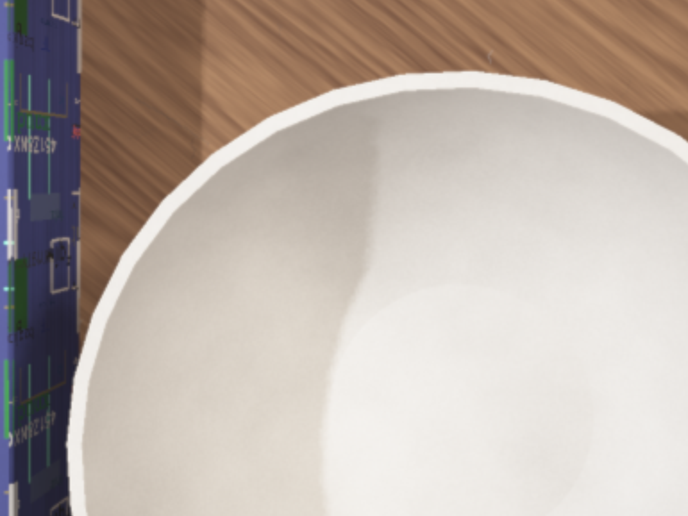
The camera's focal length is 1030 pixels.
How far off is the bowl located at (465, 404) from whoever took this picture?
25.1 cm
how far away is point (510, 379) from the bowl located at (465, 404)
1.3 cm
Next, the distance between point (363, 72) and point (190, 511).
11.2 cm
How far away does point (363, 72) sit from the point where this was shot?
25.2 cm
